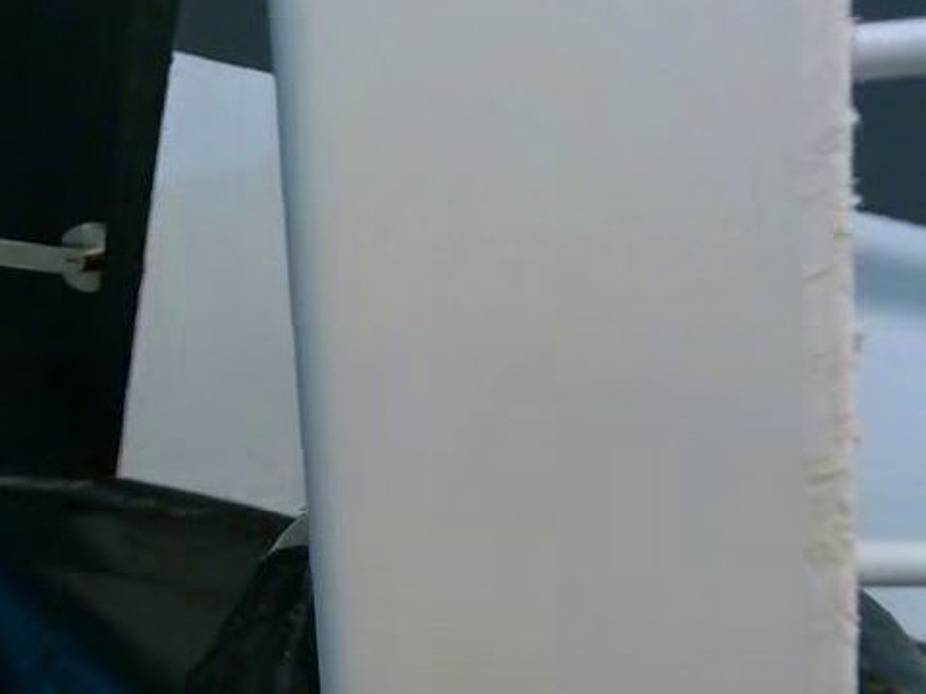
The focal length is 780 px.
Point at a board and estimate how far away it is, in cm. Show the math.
Pixel: (570, 421)
Edge pixels: (301, 420), (851, 415)
Size in the image = √((851 − 301)² + (420 − 415)²) = 550 px
Real size ≈ 4.1 cm
Distance = focal length × real size / size in the image = 780 × 4.1 / 550 = 5.8 cm
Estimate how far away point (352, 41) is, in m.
0.057
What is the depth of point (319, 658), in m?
0.063
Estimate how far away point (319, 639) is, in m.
0.062
